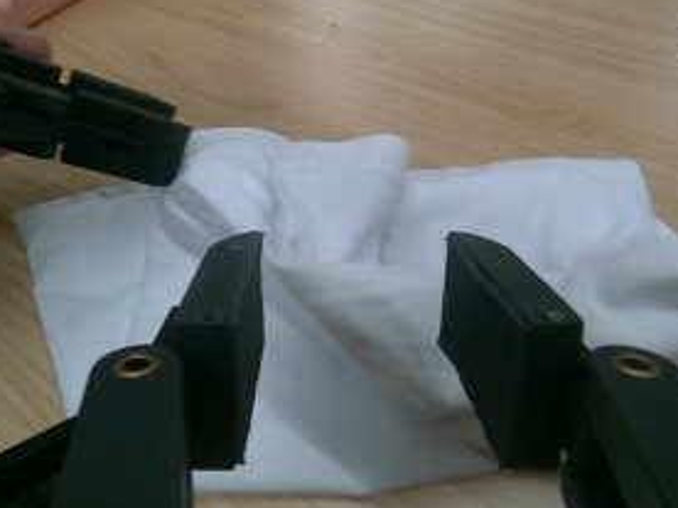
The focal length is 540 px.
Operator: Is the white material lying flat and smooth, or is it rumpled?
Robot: Rumpled, with loose folds
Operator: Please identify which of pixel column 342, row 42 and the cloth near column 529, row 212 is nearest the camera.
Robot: cloth near column 529, row 212
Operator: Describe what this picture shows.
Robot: A rumpled white cloth lies on a light wood-grain surface, with black gripper parts reaching in from the bottom and the upper left.
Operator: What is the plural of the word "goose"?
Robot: Geese
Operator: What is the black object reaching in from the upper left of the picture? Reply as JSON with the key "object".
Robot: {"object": "gripper finger"}
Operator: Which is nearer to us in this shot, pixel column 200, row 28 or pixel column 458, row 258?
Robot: pixel column 458, row 258
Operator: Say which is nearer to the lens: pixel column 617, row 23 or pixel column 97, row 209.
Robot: pixel column 97, row 209
